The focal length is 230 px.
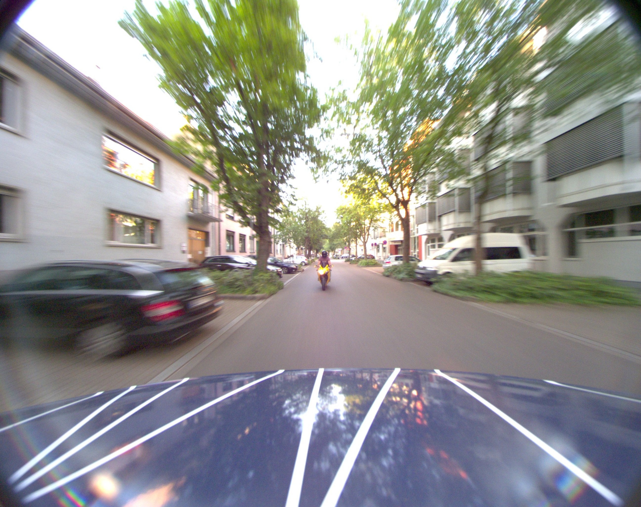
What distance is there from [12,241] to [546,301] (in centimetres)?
1542

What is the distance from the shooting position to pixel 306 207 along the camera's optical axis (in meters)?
31.2

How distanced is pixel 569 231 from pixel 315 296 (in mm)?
12169

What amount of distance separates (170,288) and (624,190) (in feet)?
44.4

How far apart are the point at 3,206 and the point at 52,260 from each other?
276 cm

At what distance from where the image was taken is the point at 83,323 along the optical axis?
3.09m

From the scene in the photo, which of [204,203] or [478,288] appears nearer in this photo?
[478,288]

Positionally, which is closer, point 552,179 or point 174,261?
point 552,179

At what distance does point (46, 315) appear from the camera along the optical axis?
10.5ft

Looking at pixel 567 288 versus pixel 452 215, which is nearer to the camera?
pixel 567 288

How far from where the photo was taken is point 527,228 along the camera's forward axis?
1502 centimetres

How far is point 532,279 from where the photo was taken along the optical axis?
27.9 feet

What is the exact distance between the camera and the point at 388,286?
11665 mm

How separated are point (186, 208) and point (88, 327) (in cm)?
1315

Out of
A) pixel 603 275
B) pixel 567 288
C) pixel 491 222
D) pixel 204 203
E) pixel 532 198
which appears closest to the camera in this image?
pixel 567 288

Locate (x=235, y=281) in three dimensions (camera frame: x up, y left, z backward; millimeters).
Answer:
(-966, 3230, -8402)

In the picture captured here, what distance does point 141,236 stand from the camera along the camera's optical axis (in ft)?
45.6

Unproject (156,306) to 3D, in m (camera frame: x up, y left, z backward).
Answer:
(-0.73, 2.41, -3.28)

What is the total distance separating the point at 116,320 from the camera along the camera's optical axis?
10.4 ft

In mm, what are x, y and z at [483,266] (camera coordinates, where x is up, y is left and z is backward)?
(-384, -5691, -7925)

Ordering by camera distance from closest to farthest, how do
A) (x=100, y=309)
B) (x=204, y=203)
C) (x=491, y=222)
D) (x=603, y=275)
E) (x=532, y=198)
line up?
1. (x=100, y=309)
2. (x=603, y=275)
3. (x=532, y=198)
4. (x=491, y=222)
5. (x=204, y=203)

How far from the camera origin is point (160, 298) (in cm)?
337

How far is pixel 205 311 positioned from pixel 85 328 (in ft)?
4.94
